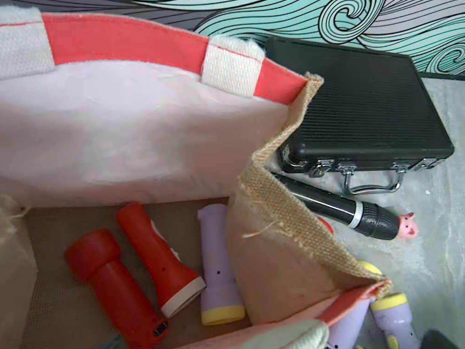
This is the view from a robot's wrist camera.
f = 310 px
<question>Robot, how far are your fingertips from the lilac flashlight at pixel (221, 301)? (Unit: inches) Round it.</question>
<answer>9 inches</answer>
<question>Where's the red flashlight at pixel (92, 256) relative to the claw, left or right?</question>
<answer>left</answer>
<question>The red flashlight at pixel (92, 256): still ahead of the fingertips after they advance 10 inches in the direction they face? (yes/no)</question>
<answer>no</answer>
